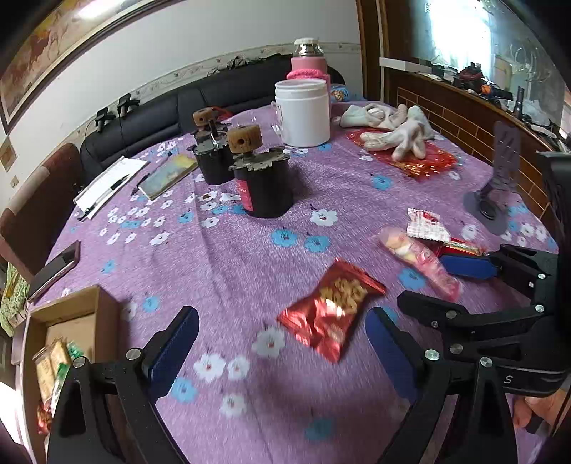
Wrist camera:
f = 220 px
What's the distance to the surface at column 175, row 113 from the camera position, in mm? Approximately 1002 mm
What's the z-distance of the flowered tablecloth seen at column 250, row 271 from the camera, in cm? Approximately 19.4 cm
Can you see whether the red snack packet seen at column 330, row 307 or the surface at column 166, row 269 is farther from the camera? The surface at column 166, row 269
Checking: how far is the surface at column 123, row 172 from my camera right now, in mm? Approximately 402 mm
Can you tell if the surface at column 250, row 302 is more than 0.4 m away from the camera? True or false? False
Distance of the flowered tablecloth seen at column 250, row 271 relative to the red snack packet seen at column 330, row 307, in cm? Approximately 8.1 cm
